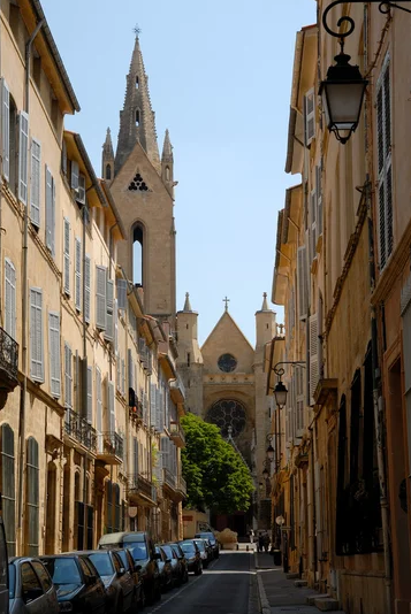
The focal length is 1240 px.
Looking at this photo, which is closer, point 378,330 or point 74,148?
point 378,330

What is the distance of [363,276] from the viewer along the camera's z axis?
16995 mm

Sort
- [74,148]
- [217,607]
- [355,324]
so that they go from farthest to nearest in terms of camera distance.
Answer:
[74,148], [217,607], [355,324]

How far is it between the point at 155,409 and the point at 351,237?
42.7 m

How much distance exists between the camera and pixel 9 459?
23718 millimetres

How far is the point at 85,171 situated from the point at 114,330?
24.5 ft

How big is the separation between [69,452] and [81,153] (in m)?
7.89

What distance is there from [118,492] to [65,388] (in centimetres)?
1378

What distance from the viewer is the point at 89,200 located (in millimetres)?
36435

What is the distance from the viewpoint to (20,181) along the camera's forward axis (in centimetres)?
2477

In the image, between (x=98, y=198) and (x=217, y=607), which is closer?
(x=217, y=607)

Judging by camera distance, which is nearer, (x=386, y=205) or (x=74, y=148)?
(x=386, y=205)

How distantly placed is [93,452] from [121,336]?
10.5m

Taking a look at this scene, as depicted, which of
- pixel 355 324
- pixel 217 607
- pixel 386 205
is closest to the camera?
pixel 386 205

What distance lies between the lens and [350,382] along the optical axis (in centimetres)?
1955

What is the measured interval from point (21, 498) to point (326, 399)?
642 cm

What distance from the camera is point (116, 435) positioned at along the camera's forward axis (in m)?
41.0

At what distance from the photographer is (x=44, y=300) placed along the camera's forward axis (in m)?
27.4

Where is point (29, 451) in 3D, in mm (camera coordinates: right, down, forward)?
(-3679, 3018, 25828)

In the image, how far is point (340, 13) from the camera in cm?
2268

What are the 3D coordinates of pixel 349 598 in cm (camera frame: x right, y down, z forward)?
(235, 477, 2021)

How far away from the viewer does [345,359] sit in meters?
20.8

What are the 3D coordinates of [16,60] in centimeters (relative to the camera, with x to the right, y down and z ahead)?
(-378, -495, 2474)
